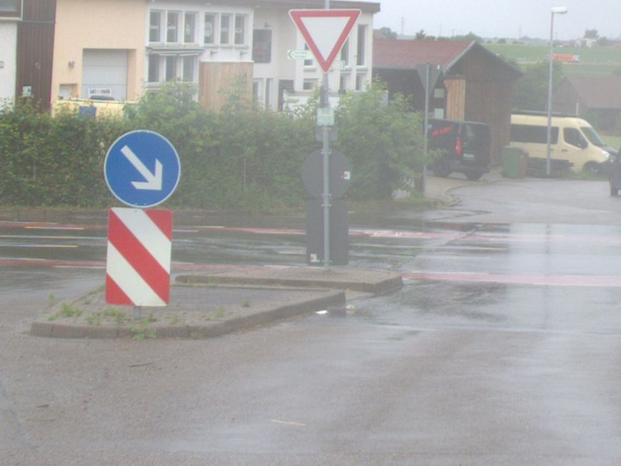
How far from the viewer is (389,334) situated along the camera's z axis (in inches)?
762

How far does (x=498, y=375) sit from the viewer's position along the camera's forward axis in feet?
52.3

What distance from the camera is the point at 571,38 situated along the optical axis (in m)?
28.6

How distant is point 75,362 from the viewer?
16.6 meters

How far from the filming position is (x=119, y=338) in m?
19.2

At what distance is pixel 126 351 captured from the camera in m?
17.1

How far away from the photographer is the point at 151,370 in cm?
1591

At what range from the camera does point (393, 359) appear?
17135 millimetres
